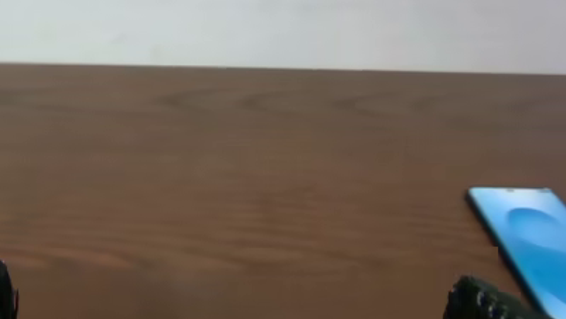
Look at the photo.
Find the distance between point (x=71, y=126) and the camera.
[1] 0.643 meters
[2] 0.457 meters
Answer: 2
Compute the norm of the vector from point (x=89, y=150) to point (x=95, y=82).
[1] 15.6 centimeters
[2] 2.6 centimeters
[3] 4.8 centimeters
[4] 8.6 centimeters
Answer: 1
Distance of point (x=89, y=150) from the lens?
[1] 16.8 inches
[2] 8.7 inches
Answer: 1
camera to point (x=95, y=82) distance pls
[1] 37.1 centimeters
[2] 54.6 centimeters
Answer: 2
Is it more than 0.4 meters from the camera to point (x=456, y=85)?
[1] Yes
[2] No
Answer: 1
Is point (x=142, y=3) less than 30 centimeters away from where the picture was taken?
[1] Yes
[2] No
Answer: 2
